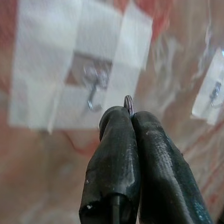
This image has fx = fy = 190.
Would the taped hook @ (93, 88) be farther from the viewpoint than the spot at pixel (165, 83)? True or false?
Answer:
False.
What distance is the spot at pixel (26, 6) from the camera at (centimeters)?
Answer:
9.5 centimeters.
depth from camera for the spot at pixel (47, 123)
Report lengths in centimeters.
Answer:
12.9 centimeters.
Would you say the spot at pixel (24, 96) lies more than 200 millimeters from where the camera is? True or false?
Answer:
False.
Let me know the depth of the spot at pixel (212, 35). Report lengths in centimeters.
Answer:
21.4 centimeters.
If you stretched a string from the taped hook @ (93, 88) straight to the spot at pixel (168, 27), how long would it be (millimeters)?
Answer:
89 millimeters.
